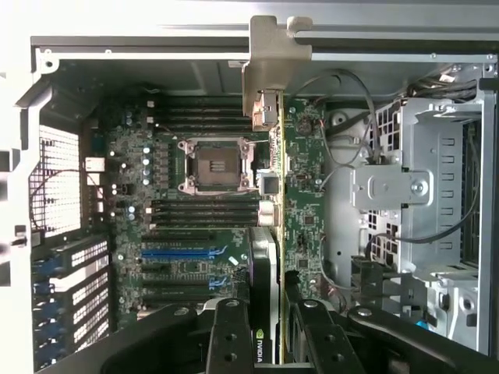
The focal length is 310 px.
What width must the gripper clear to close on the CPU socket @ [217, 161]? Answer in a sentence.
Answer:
That'd be about 86 millimetres.
